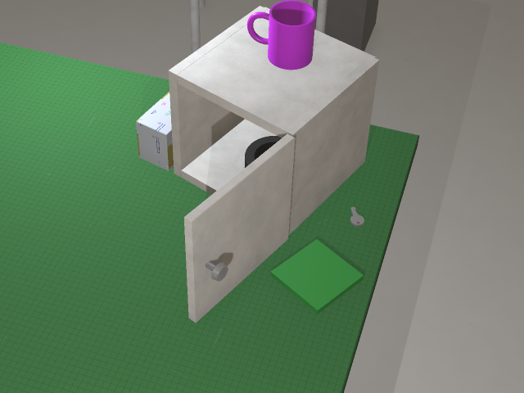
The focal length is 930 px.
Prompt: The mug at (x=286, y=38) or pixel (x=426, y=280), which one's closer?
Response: It looks like the mug at (x=286, y=38) is nearer.

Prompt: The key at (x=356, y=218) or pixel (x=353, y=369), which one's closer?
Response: It looks like the key at (x=356, y=218) is nearer.

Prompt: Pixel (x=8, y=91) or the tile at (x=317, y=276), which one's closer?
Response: It looks like the tile at (x=317, y=276) is nearer.

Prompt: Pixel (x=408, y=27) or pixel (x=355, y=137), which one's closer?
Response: It looks like pixel (x=355, y=137) is nearer.

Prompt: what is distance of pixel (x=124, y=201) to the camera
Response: Roughly 1.56 m from the viewpoint.

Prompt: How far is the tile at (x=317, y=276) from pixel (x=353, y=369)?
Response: About 0.78 m.

